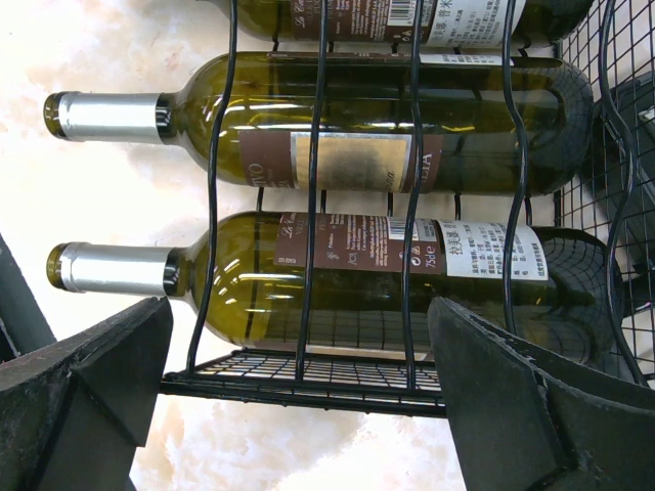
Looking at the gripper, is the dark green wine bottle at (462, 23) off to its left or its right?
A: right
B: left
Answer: A
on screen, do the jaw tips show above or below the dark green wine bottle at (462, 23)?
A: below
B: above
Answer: A
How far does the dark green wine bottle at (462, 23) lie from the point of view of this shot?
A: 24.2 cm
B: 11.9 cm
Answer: A
